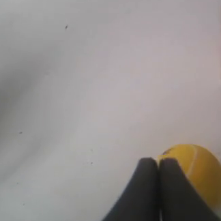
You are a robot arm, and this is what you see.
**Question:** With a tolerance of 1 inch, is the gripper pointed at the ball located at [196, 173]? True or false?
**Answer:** false

